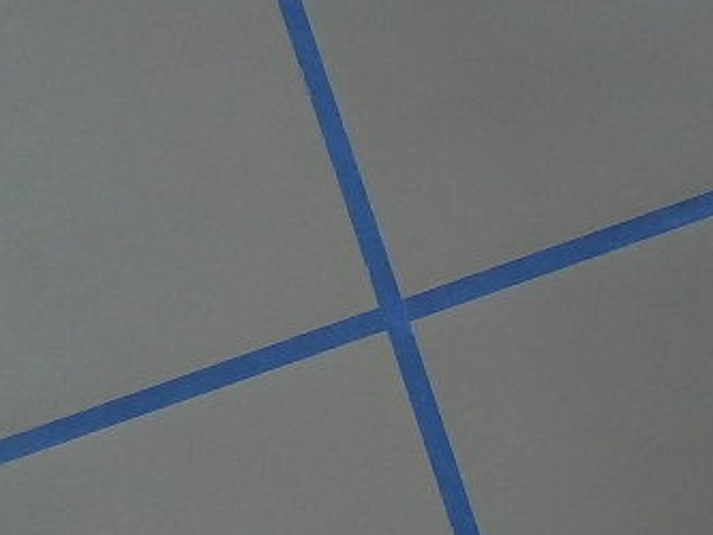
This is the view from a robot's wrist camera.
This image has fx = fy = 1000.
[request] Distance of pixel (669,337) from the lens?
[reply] 0.388 m
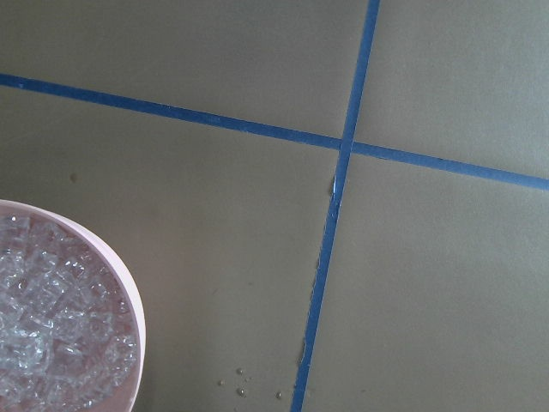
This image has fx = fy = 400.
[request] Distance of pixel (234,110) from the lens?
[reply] 0.355 m
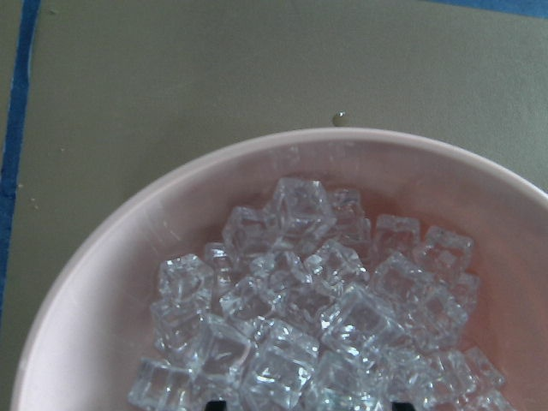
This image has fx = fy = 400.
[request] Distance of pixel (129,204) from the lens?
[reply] 0.118 m
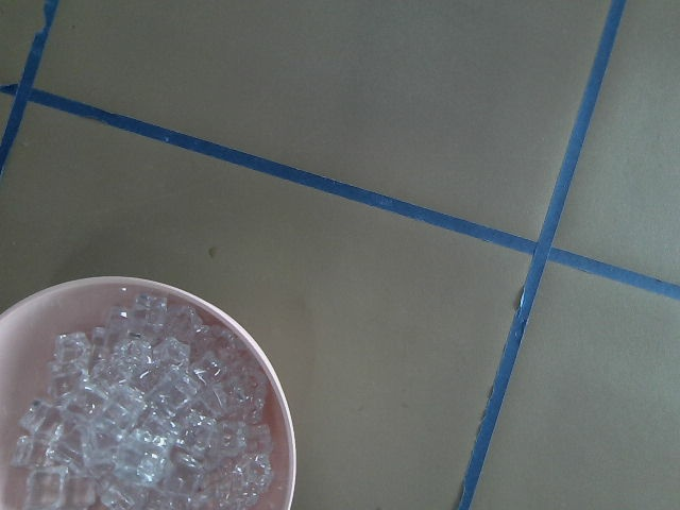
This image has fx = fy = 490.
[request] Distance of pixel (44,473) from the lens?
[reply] 0.319 m
